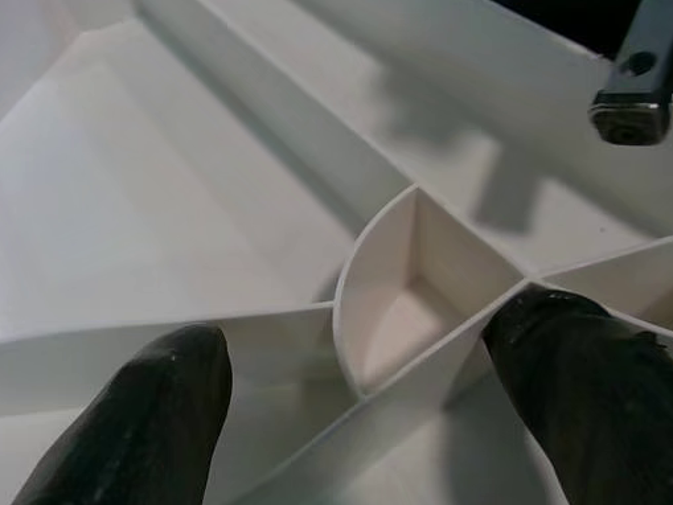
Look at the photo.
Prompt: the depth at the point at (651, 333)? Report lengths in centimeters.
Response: approximately 7 centimeters

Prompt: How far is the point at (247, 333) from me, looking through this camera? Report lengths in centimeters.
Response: approximately 11 centimeters

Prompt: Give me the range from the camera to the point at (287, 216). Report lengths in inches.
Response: approximately 6 inches

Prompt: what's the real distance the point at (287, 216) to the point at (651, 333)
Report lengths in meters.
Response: approximately 0.11 meters

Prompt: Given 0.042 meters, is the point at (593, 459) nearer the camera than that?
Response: no

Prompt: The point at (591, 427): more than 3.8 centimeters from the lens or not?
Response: yes

